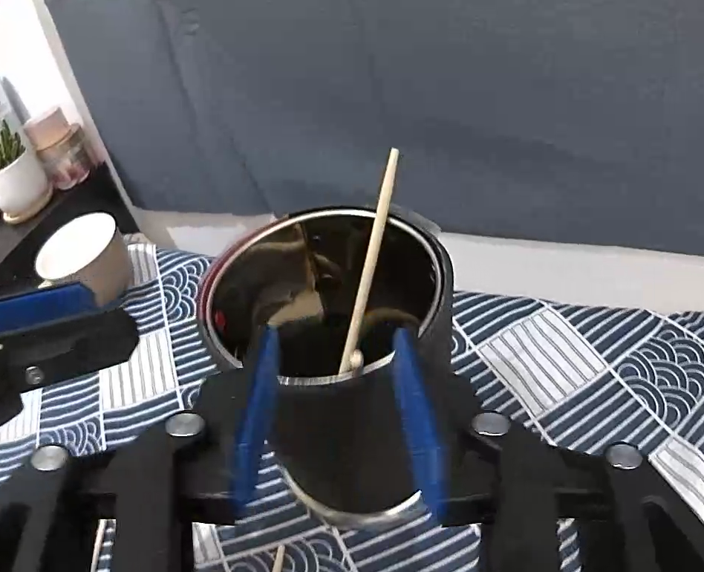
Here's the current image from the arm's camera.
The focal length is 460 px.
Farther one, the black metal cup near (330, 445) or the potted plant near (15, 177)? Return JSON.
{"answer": "potted plant"}
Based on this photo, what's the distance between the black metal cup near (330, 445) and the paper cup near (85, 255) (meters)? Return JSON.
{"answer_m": 0.353}
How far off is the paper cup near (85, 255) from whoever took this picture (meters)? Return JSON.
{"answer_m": 0.403}
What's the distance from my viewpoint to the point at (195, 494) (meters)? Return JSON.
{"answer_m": 0.070}
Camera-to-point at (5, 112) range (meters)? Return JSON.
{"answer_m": 0.494}
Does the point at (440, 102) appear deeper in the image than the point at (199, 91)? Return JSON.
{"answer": false}
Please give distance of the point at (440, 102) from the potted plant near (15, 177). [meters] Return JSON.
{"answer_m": 0.493}
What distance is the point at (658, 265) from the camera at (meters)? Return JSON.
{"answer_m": 0.357}
